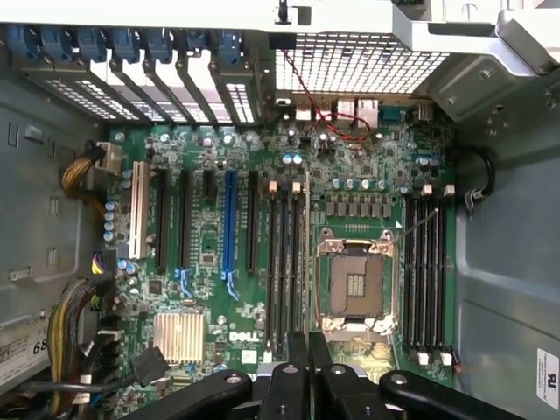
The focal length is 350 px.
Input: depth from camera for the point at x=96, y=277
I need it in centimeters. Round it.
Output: 25 cm
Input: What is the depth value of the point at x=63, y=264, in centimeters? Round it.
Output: 27 cm
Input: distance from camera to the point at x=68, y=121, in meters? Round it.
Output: 0.27 m
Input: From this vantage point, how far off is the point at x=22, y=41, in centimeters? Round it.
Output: 20 cm
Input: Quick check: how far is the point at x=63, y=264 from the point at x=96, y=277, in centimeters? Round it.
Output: 4 cm
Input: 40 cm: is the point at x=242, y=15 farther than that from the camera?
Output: no
